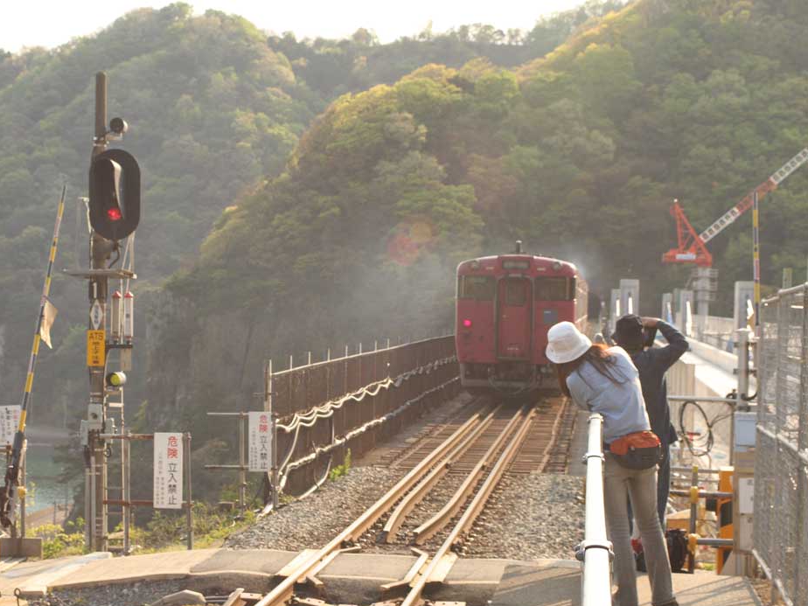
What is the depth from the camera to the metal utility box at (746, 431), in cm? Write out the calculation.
Opposite edges: (743, 411), (742, 451)
Real span parallel to the image plane ≈ 30.6 cm
Span in pixels = sqrt((743 - 742)^2 + (451 - 411)^2) = 40 px
Focal length ≈ 2280 px
Distance from the camera = focal length * real span / span in pixels = 2280 * 30.6 / 40 = 1744.2 cm
